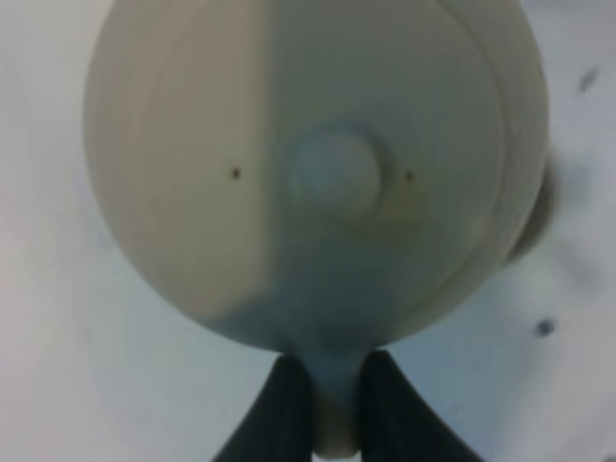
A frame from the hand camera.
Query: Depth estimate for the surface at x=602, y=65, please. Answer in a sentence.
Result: It's roughly 25.4 cm from the lens.
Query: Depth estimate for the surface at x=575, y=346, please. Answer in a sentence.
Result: It's roughly 27.4 cm from the lens.
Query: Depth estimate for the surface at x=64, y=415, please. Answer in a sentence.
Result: It's roughly 23.6 cm from the lens.
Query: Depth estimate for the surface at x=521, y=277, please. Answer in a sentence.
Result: It's roughly 26.1 cm from the lens.
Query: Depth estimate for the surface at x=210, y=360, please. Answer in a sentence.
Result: It's roughly 24.3 cm from the lens.
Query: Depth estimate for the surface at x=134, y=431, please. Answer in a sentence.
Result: It's roughly 24.3 cm from the lens.
